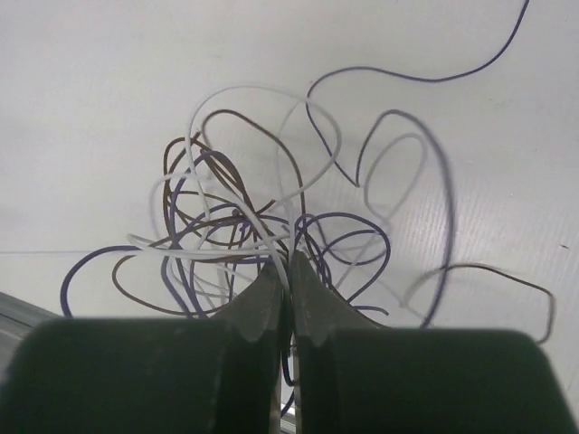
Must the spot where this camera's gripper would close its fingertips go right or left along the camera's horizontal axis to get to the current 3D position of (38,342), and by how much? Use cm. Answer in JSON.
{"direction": "left", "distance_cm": 2.4}

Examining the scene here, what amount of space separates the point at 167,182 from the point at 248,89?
0.360 ft

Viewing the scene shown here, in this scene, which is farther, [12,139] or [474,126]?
[12,139]

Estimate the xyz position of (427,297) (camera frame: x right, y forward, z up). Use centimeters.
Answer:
(10.3, 27.6, -6.1)

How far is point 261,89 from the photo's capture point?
304 millimetres

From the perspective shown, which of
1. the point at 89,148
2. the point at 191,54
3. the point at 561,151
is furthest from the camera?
the point at 89,148

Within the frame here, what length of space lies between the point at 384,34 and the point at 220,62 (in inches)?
5.49

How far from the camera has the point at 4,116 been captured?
0.36 metres

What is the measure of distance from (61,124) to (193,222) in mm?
176

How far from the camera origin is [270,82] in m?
0.30

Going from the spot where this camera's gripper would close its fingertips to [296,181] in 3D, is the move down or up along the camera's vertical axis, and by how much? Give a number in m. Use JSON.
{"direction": "up", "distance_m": 0.048}

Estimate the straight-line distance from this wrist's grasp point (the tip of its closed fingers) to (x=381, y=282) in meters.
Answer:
0.15

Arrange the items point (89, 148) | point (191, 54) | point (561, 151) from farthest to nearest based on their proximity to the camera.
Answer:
point (89, 148), point (191, 54), point (561, 151)

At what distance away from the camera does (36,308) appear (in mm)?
362

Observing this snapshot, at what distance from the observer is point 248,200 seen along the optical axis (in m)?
0.31

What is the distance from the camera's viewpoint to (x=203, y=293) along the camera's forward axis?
0.31 metres

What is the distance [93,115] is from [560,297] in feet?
1.39

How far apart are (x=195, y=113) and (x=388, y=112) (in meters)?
0.17

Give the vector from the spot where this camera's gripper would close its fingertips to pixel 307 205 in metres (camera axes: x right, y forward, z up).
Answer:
(0.012, 0.146, 0.028)

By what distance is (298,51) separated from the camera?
0.30 meters

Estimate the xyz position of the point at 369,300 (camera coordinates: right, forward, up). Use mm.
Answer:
(60, 285, -66)

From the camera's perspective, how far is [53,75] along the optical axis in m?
0.35

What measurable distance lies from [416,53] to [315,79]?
8.0 cm

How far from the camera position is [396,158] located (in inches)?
11.03

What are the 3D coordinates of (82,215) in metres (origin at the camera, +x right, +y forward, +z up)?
(-0.208, 0.345, 0.002)

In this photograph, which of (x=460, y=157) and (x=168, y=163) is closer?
(x=460, y=157)

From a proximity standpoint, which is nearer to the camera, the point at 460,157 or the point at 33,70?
the point at 460,157
